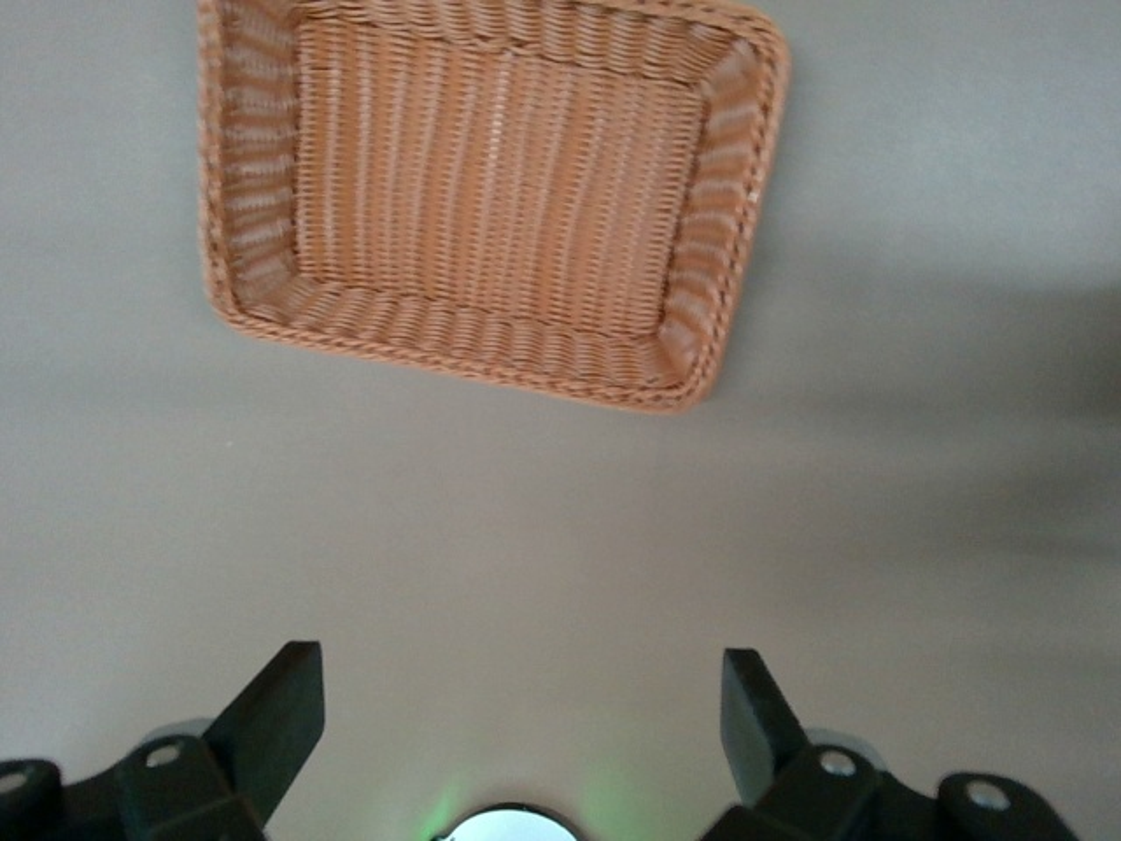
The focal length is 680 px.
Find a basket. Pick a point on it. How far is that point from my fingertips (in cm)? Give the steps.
Where the fingertips would meet: pixel (523, 684), depth ≈ 16.4 cm
Basket: pixel (496, 191), depth ≈ 47.5 cm
Forward = object depth − fingertip depth = 47.5 − 16.4 = 31.1 cm
Right of the fingertips ≈ -3.8 cm
Down from the fingertips ≈ -22.8 cm
Total distance = √(forward² + right² + down²) = √(31.1² + (-3.8)² + (-22.8)²) = 38.7 cm
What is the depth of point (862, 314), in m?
0.494
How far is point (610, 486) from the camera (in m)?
0.550
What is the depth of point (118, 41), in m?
0.458
